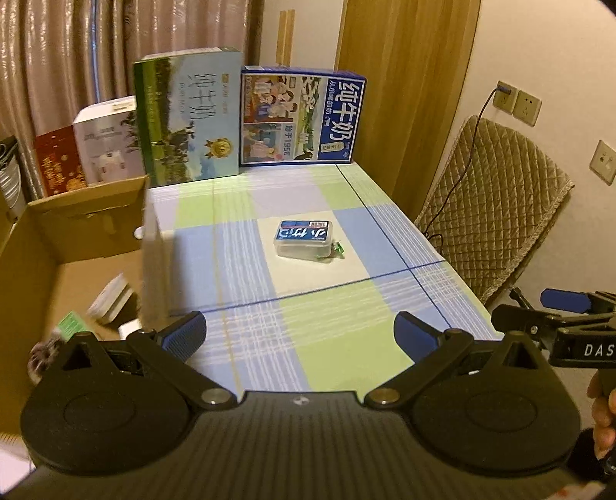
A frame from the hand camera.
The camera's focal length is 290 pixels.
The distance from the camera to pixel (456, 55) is 68.5 cm.
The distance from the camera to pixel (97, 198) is 32.4 cm.
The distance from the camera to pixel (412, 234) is 52.2 cm.
